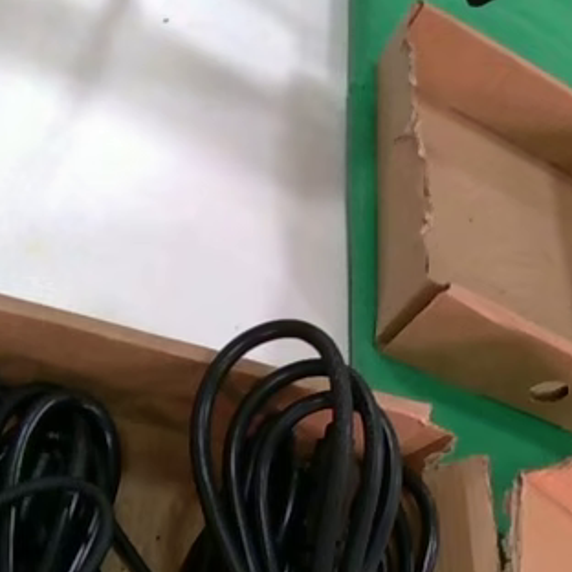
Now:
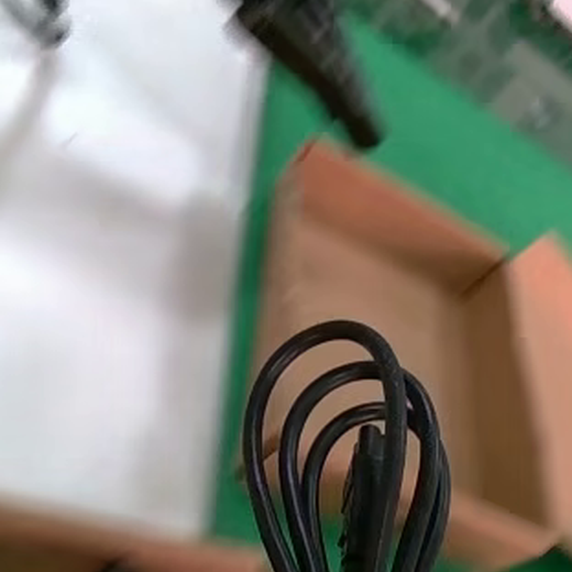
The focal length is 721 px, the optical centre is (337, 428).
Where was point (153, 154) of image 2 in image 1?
[249, 36]
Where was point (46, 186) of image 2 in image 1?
[149, 63]
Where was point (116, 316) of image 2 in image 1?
[233, 190]
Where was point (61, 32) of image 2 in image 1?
out of view
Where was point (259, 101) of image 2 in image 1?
out of view
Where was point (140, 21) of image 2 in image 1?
out of view
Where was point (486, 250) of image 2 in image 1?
out of view
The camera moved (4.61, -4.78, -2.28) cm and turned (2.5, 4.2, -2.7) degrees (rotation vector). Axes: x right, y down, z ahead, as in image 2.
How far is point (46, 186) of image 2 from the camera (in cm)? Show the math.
In image 1: (149, 63)
Lens distortion: small
Corrected for the turn = (149, 63) rotated by (-2.5, -4.2, 2.7) degrees = (113, 85)
Parallax in y = 85 - 186 = -101 px
Pixels from centre = 85 - 428 = -343 px
Depth = (focal length × move down - pixels from centre × move ahead) / parallax = (721 × (-4.78) - (-343) × (-2.28)) / (-101) = (-3446.38 - 782.04) / (-101) = -4228.42 / (-101) = 41.9 cm
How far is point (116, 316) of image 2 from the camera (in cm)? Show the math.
In image 1: (233, 190)
Lens distortion: small
Corrected for the turn = (233, 190) rotated by (-2.5, -4.2, 2.7) degrees = (191, 216)
Parallax in y = 216 - 316 = -100 px
Pixels from centre = 216 - 428 = -212 px
Depth = (focal length × move down - pixels from centre × move ahead) / parallax = (721 × (-4.78) - (-212) × (-2.28)) / (-100) = (-3446.38 - 483.36) / (-100) = -3929.74 / (-100) = 39.3 cm
